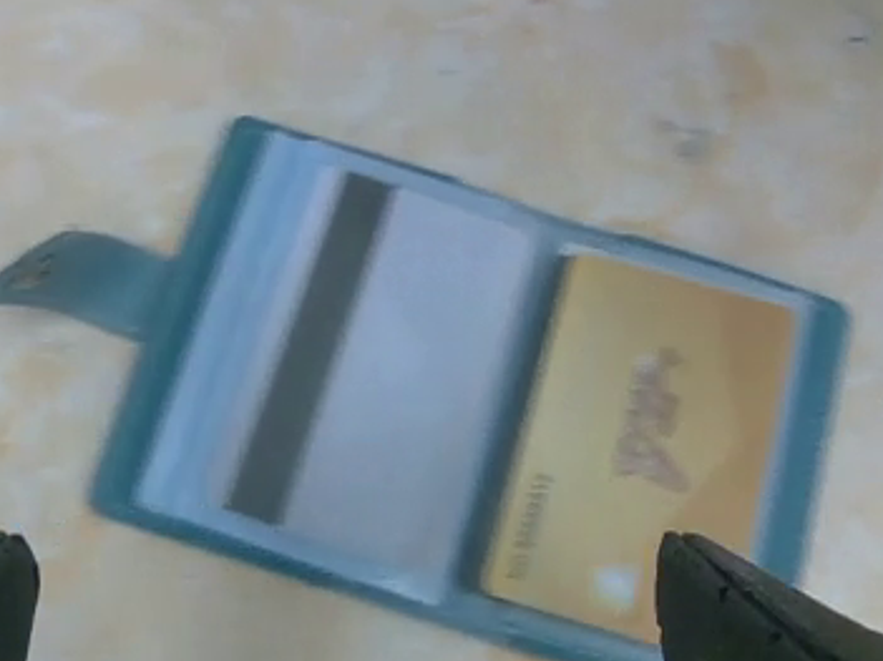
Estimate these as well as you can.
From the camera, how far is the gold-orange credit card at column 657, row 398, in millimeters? The camera is 251 mm from the gold-orange credit card at column 657, row 398.
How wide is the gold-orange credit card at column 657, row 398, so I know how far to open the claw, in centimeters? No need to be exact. Close to 6 cm.
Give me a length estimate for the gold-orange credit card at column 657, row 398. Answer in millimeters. Roughly 85 mm at its longest.
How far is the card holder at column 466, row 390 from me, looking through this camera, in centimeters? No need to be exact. Looks like 25 cm.
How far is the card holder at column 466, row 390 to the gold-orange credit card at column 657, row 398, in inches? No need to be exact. Somewhere around 2 in.
